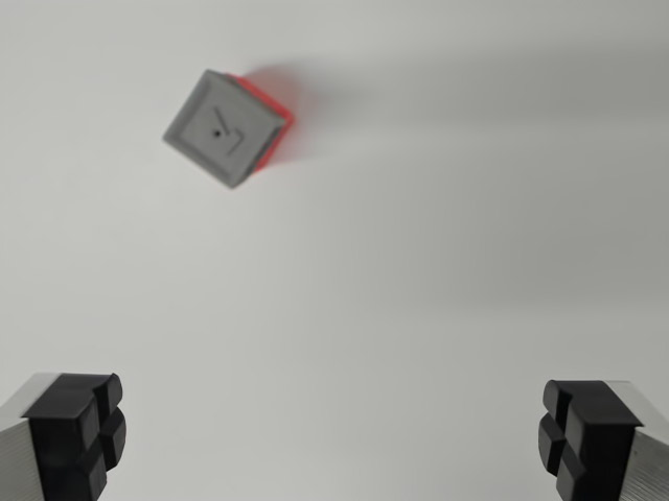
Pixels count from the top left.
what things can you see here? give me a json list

["small block", "pale surface", "two gripper fingers"]

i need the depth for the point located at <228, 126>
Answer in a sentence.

From the lens, the point located at <228, 126> is about 34.4 centimeters away.

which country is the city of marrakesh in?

morocco

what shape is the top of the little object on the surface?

roughly square

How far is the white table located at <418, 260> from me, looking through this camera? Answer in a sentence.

The z-distance from the camera to the white table located at <418, 260> is 47.0 centimeters.

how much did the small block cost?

i can't tell its price from a photo.

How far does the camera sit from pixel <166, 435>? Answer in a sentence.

In camera coordinates, pixel <166, 435> has a depth of 51.9 centimeters.

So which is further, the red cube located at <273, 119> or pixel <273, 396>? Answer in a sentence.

Between pixel <273, 396> and the red cube located at <273, 119>, the one that lies farther from the camera is pixel <273, 396>.

